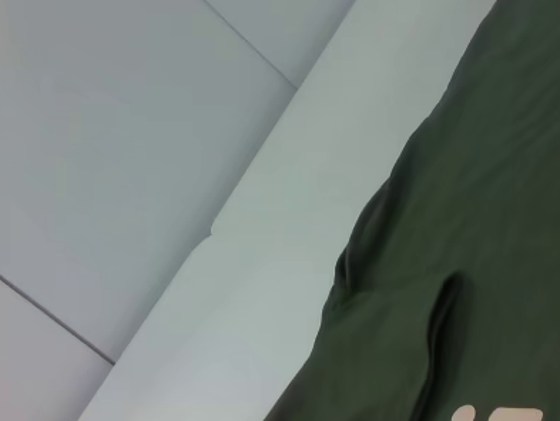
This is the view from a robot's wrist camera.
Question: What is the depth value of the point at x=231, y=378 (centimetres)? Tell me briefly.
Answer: I'd estimate 63.2 centimetres.

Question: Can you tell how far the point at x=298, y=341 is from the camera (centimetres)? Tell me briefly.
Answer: Maybe 58.9 centimetres.

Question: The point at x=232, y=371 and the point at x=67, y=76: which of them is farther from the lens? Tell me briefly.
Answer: The more distant is the point at x=67, y=76.

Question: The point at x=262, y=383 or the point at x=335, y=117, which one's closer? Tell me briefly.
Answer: The closer one is the point at x=262, y=383.

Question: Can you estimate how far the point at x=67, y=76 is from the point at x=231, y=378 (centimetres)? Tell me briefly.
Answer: 40.1 centimetres

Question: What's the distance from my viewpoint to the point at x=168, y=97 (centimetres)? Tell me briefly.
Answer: The point at x=168, y=97 sits about 93.4 centimetres away.

